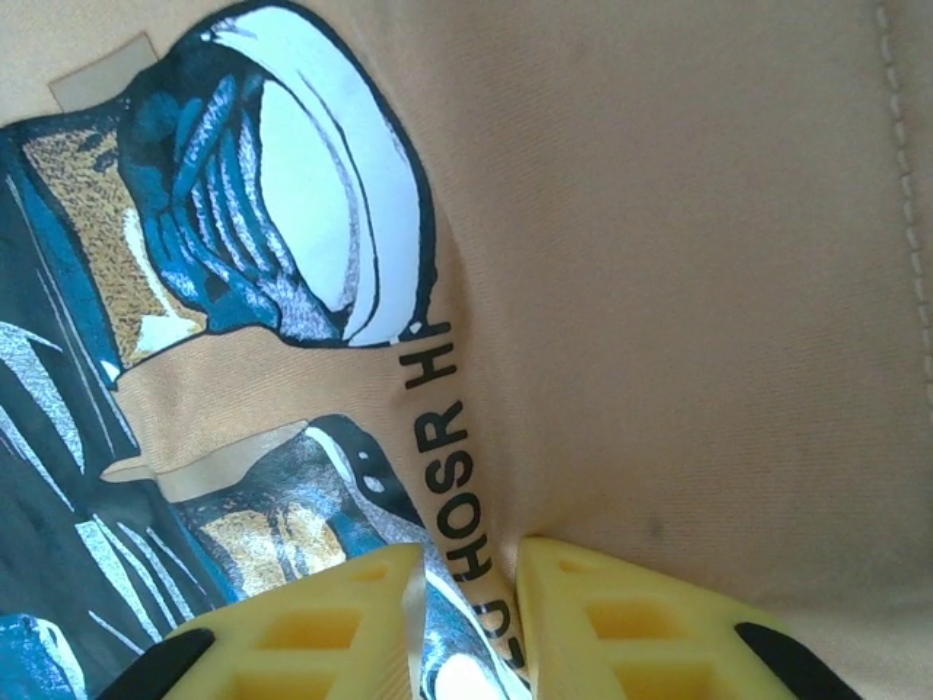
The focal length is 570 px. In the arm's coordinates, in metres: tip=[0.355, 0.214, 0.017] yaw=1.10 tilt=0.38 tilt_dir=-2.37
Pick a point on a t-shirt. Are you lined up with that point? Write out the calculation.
T-shirt: at (458, 277)
Where the gripper would land: (474, 566)
Error right in the picture ~ -0.002 m
Error up in the picture ~ 0.047 m
Picture right, in the arm's axes = (cos(yaw), sin(yaw)) = (cos(1.10), sin(1.10)) = (0.454, 0.891)
Picture up, in the arm's axes = (-sin(yaw), cos(yaw)) = (-0.891, 0.454)
Move = error right * picture right + error up * picture up = -0.002 * (0.454, 0.891) + 0.047 * (-0.891, 0.454) = (-0.043, 0.020) m
Goal = tip + move = (0.355, 0.214) + (-0.043, 0.020) = (0.312, 0.234) m
Length of the move = sqrt((-0.043)**2 + 0.020**2) = 0.047 m
Lined up (within 0.02 m)? 0.047 >= 0.02, so no
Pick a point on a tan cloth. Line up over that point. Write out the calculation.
Tan cloth: at (681, 188)
Where the gripper would land: (474, 566)
Error right in the picture ~ 0.027 m
Error up in the picture ~ 0.060 m
Picture right, in the arm's axes = (cos(yaw), sin(yaw)) = (cos(1.10), sin(1.10)) = (0.454, 0.891)
Picture up, in the arm's axes = (-sin(yaw), cos(yaw)) = (-0.891, 0.454)
Move = error right * picture right + error up * picture up = 0.027 * (0.454, 0.891) + 0.060 * (-0.891, 0.454) = (-0.041, 0.051) m
Goal = tip + move = (0.355, 0.214) + (-0.041, 0.051) = (0.314, 0.265) m
Length of the move = sqrt((-0.041)**2 + 0.051**2) = 0.065 m
Lined up to begin with (within 0.02 m)? 0.065 >= 0.02, so no
